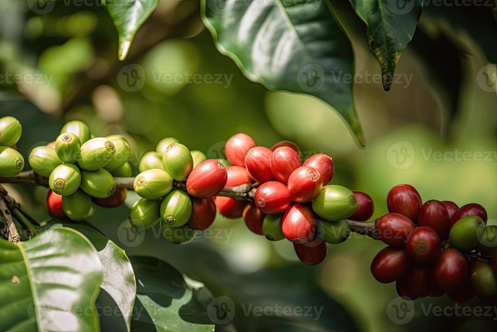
The red coffee cherry seen at 450,269 width?
1.4 centimetres.
camera to the ripening yellow-green cherry seen at 4,161 distance pls
17.0 centimetres.
Which is the more faraway one, the red coffee cherry seen at 450,269 or the cluster of coffee cherries seen at 81,171?
The cluster of coffee cherries.
